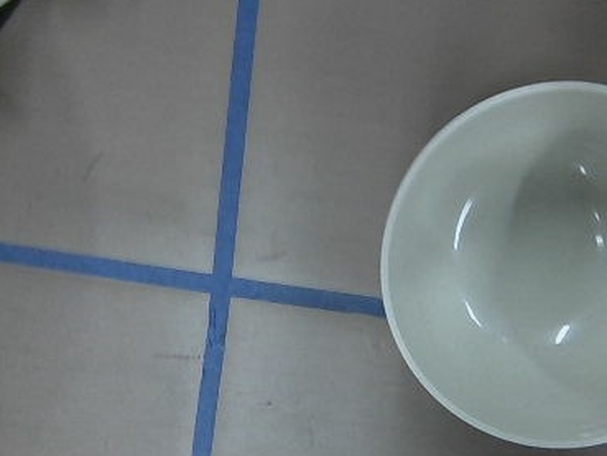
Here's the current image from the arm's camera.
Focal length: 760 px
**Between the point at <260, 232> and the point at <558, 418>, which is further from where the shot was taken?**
Ranking the point at <558, 418> and the point at <260, 232> by depth, the farther comes out as the point at <260, 232>.

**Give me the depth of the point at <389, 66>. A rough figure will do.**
The point at <389, 66> is at a depth of 37cm.

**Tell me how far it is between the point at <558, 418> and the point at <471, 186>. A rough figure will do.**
The vector from the point at <558, 418> to the point at <471, 186> has a length of 12cm.

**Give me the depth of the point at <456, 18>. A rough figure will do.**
The distance from the camera to the point at <456, 18> is 37cm.

